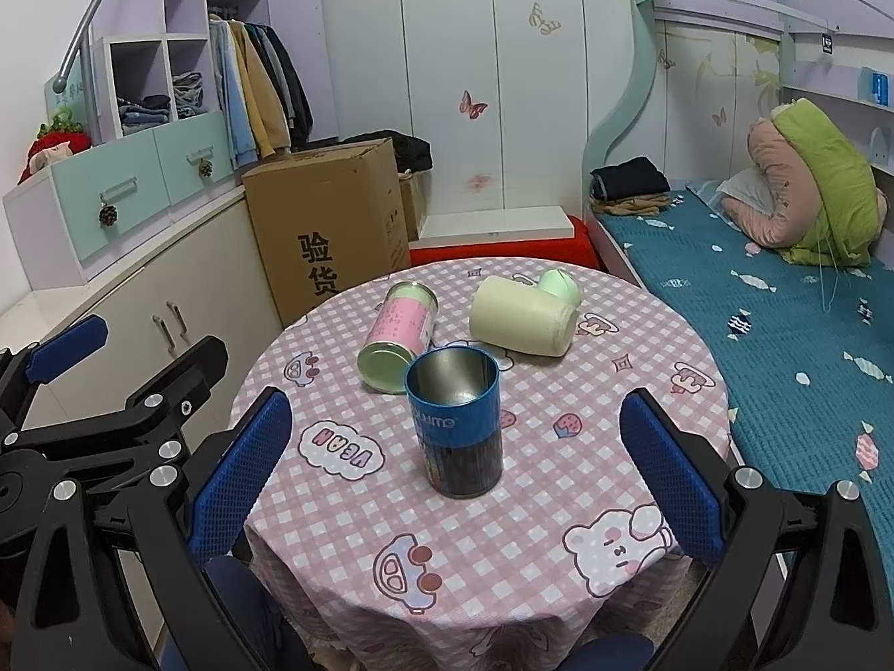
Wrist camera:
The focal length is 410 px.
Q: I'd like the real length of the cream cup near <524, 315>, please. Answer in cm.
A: approximately 11.3 cm
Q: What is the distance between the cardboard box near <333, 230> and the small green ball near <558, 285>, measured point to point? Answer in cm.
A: approximately 88.4 cm
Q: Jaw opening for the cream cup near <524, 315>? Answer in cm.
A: approximately 7.1 cm
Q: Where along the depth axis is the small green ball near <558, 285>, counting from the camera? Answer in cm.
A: approximately 48.0 cm
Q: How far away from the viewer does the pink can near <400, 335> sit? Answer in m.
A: approximately 0.408 m
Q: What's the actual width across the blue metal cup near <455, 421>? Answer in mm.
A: approximately 59 mm
